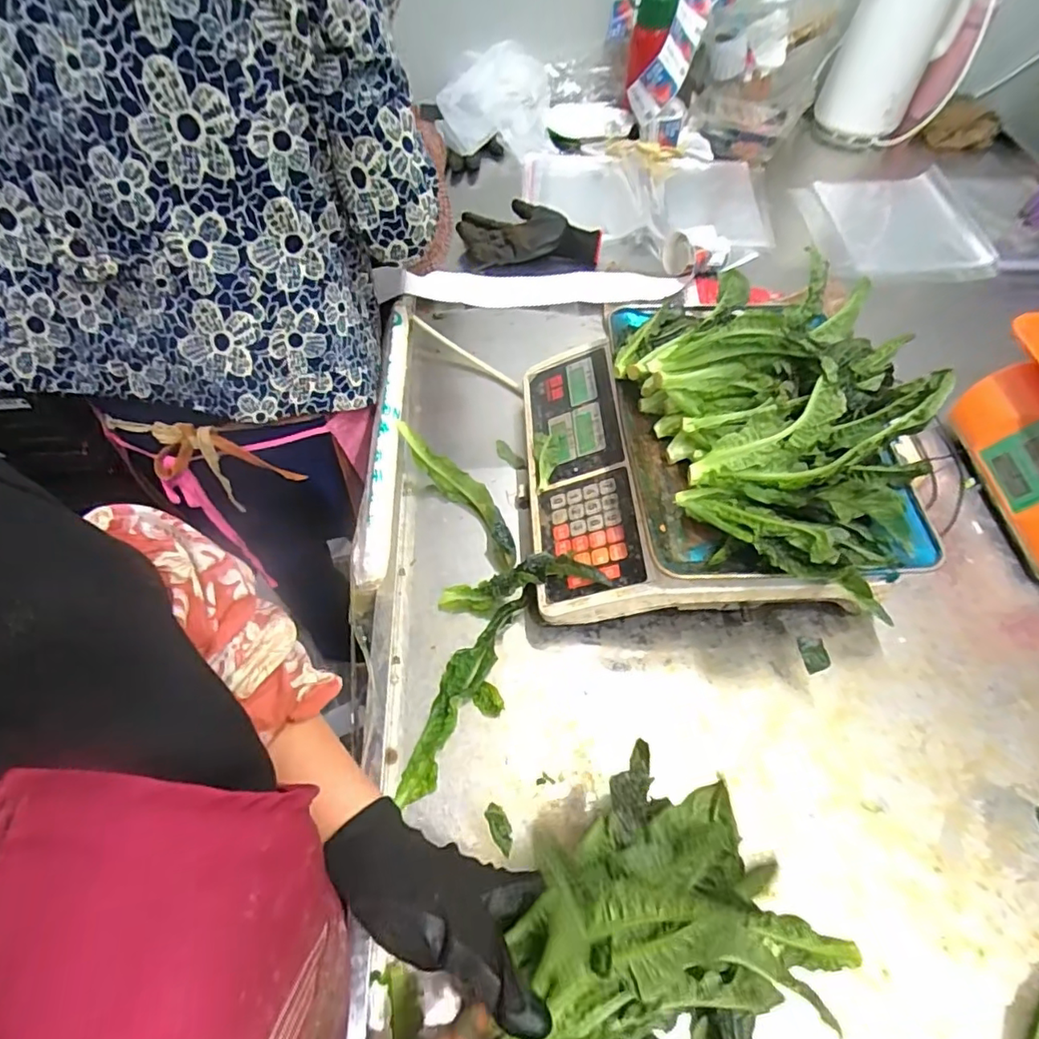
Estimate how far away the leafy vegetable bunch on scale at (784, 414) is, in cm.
47.8
